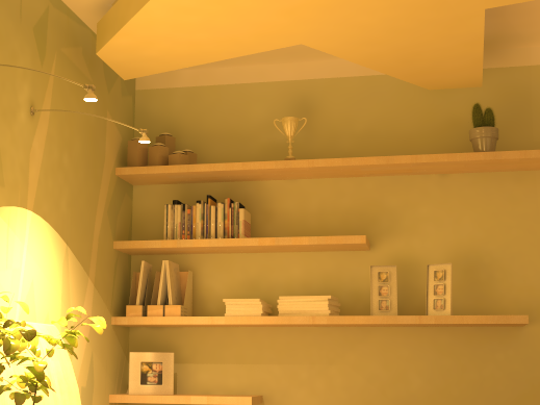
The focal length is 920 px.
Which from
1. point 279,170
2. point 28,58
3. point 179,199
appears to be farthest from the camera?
point 179,199

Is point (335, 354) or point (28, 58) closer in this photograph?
point (28, 58)

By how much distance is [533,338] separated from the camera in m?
4.71

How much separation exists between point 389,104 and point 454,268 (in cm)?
95

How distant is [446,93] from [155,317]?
1.95 meters

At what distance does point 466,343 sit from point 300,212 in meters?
1.10

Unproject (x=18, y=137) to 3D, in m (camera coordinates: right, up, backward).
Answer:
(-1.04, 0.27, -3.76)

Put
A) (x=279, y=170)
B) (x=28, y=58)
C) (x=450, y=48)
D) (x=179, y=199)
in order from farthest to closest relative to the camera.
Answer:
(x=179, y=199)
(x=279, y=170)
(x=450, y=48)
(x=28, y=58)

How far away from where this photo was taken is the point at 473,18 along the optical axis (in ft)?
12.7

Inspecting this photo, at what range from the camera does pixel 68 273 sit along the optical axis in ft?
13.9

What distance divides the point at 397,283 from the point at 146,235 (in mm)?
1413

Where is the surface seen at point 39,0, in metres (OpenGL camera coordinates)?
(-1.02, 0.89, -4.01)

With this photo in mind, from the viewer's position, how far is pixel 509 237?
15.8ft

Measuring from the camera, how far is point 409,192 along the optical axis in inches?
195

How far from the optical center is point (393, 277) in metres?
4.73

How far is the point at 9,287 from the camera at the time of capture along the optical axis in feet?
11.9

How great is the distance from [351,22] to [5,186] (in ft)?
5.20

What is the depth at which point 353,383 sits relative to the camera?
15.8 feet

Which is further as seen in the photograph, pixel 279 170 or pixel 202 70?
pixel 202 70

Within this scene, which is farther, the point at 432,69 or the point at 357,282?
the point at 357,282

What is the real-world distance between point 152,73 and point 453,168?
161cm

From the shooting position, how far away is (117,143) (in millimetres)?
4976

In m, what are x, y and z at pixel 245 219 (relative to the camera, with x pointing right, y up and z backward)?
(-0.13, -0.09, -4.84)
